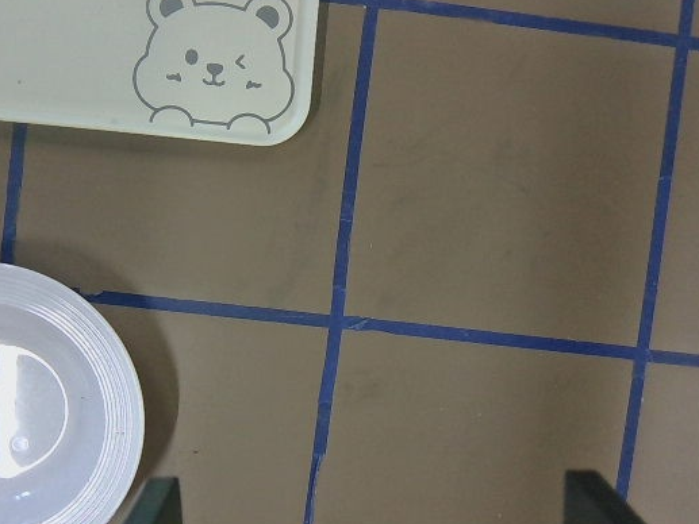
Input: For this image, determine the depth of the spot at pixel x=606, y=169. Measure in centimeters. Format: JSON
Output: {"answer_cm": 48.5}
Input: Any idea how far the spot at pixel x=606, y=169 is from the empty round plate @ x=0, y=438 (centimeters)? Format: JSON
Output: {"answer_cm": 49.6}
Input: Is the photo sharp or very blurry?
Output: Mostly sharp.
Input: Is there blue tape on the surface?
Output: Yes, in crossing lines.
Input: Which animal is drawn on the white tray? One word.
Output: Bear
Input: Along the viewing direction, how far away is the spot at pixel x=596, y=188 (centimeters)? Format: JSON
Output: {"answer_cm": 48.5}
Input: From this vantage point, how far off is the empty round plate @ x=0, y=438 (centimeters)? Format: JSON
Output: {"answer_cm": 45.4}
